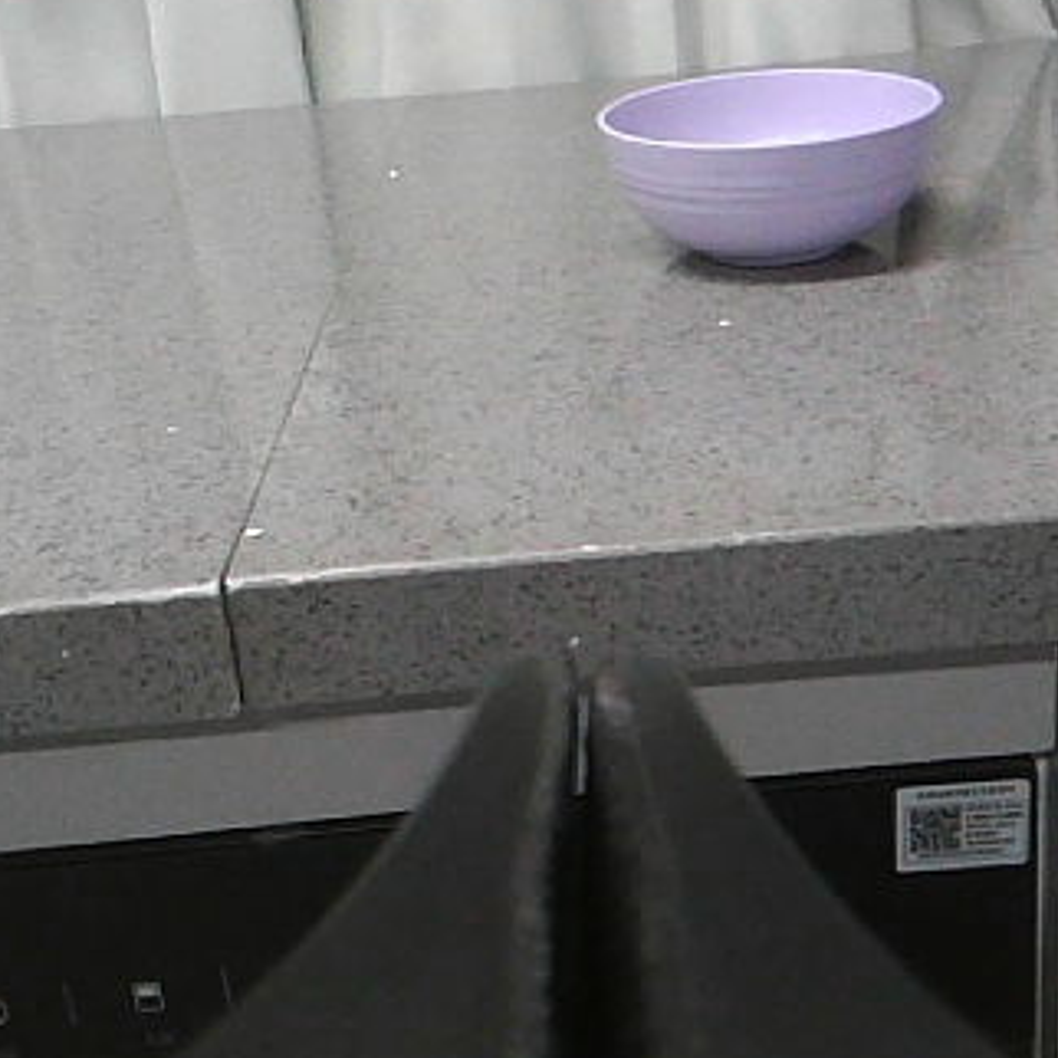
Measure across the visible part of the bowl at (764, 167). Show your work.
Actual span: about 11.7 cm
Opposite edges: (616, 167), (924, 167)
Apparent span = 924 - 616 = 308 px
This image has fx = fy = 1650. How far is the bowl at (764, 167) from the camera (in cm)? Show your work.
Depth = focal length * actual span / apparent span = 1650 * 11.7 / 308 = 62.7 cm
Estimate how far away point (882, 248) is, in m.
0.662
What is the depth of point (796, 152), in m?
0.591
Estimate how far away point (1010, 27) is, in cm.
104.3
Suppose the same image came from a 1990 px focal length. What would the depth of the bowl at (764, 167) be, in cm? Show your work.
Depth = focal length * actual span / apparent span = 1990 * 11.7 / 308 = 75.6 cm
